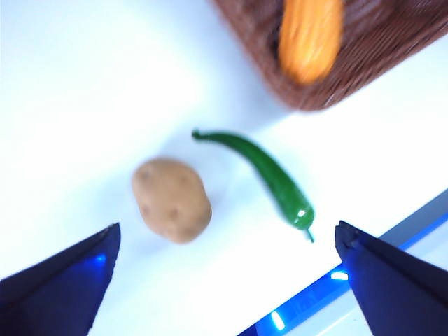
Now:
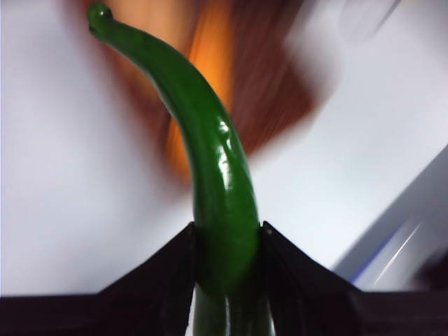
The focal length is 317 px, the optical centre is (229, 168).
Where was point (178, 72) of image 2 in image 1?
moved
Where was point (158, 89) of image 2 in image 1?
moved
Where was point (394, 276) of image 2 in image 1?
out of view
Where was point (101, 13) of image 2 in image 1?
moved
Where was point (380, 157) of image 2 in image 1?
out of view
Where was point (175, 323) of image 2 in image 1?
on the gripper
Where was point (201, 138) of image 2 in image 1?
moved
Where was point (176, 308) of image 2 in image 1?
on the gripper
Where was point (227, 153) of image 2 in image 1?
moved
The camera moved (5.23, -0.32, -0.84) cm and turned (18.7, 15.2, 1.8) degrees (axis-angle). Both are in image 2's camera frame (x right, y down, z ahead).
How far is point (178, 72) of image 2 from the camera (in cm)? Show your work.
Same point in image 1: it moved, so can't triangulate
Estimated depth ≈ 12.3 cm
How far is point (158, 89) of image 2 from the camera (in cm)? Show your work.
Same point in image 1: it moved, so can't triangulate
Estimated depth ≈ 12.7 cm
